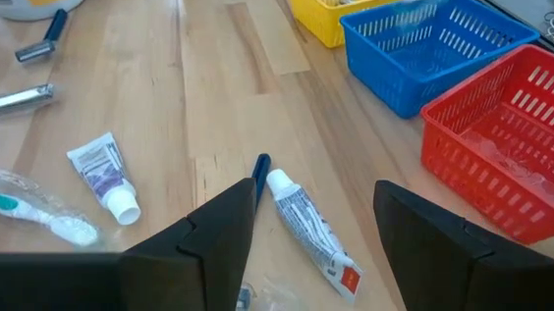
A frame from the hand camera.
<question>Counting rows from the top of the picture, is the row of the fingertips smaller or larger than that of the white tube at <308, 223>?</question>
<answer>smaller</answer>
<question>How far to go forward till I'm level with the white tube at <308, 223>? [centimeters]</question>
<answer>7.3 cm</answer>
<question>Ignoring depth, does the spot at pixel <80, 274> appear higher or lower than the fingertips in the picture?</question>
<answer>lower</answer>
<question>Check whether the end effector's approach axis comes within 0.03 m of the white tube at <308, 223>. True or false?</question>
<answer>false</answer>
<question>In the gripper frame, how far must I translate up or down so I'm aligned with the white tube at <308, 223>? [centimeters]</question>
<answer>down: 6.6 cm</answer>
